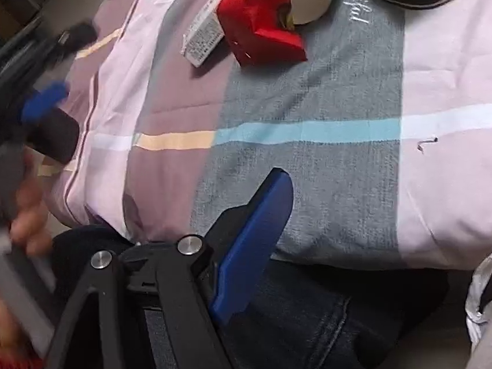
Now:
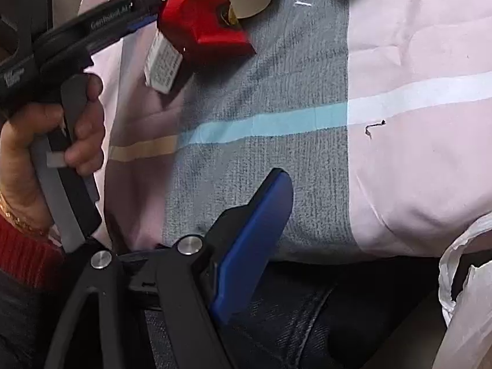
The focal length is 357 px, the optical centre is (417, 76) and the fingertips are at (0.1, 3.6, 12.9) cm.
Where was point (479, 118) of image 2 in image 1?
out of view
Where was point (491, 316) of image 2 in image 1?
out of view
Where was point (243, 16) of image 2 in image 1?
[299, 22]
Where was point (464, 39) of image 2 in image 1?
out of view
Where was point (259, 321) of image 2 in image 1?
[291, 320]
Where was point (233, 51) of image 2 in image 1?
[284, 55]
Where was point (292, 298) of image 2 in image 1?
[322, 300]
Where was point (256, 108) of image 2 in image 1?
[306, 114]
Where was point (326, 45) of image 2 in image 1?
[382, 62]
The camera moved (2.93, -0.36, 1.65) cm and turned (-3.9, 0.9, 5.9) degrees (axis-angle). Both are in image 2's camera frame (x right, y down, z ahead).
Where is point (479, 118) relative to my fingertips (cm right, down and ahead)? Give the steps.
Match in image 1: out of view, so can't triangulate
Depth ≈ 18.1 cm
Right of the camera = (x - centre x) · depth / focal length = (479 - 417) · 18.1 / 357 = 3.1 cm
Down from the camera = (y - centre y) · depth / focal length = (118 - 76) · 18.1 / 357 = 2.1 cm
Offset = (right, down, depth) - fingertips = (3.1, 2.1, 18.1) - (0.1, 3.6, 12.9) = (3.0, -1.5, 5.2) cm
Is that point where the fingertips would close? no
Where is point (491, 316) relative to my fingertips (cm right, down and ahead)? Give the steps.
Match in image 1: out of view, so can't triangulate
Depth ≈ 12.7 cm
Right of the camera ≈ 3.2 cm
Down from the camera ≈ 10.5 cm
Offset = (right, down, depth) - fingertips = (3.2, 10.5, 12.7) - (0.1, 3.6, 12.9) = (3.1, 6.9, -0.2) cm
Is that point where the fingertips would close? no
